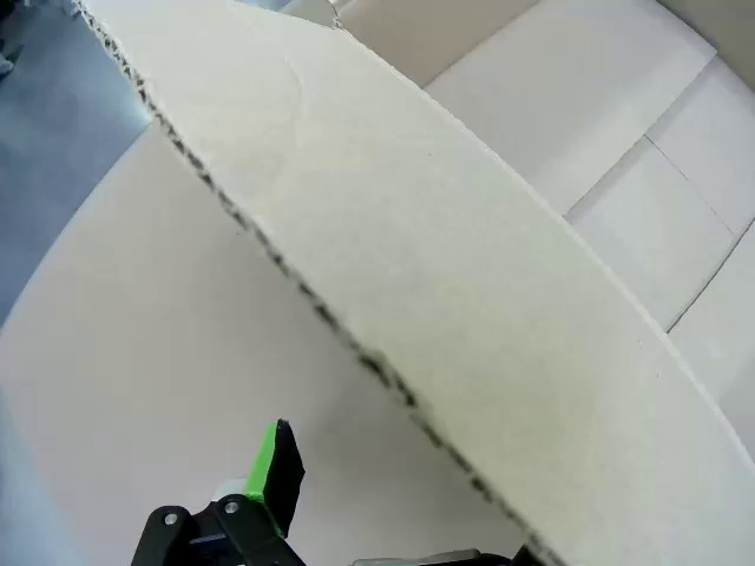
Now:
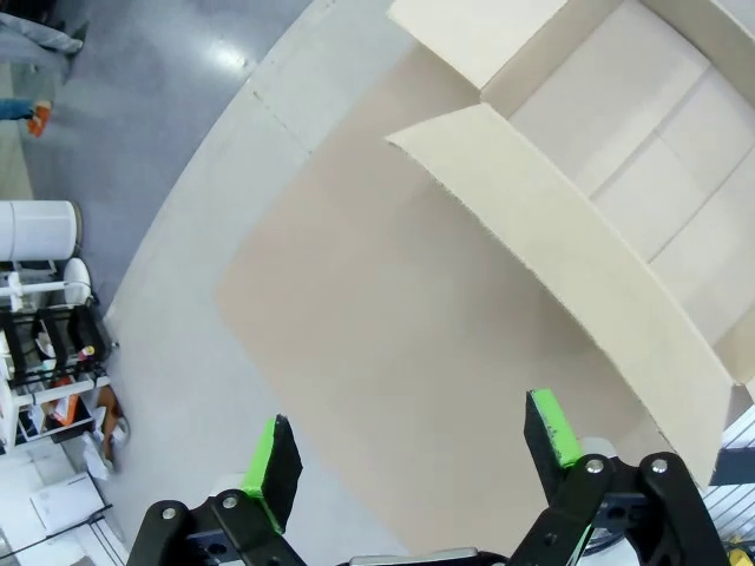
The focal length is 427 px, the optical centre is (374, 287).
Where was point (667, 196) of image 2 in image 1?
[673, 239]
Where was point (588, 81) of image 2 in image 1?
[540, 57]
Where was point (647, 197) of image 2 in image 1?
[641, 240]
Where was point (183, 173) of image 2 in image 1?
[72, 220]
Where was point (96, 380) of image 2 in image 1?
out of view
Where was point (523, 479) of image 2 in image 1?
out of view
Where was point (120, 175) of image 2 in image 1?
[16, 212]
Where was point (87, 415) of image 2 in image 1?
out of view
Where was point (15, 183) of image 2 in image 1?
out of view
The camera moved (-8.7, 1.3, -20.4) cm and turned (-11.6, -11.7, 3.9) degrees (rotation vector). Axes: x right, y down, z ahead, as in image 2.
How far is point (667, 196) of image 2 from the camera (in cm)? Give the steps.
In image 1: (673, 239)
Lens distortion: too large to triangulate
Estimated depth ≈ 36.9 cm
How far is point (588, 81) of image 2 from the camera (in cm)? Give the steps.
In image 1: (540, 57)
Lens distortion: too large to triangulate
Estimated depth ≈ 38.9 cm
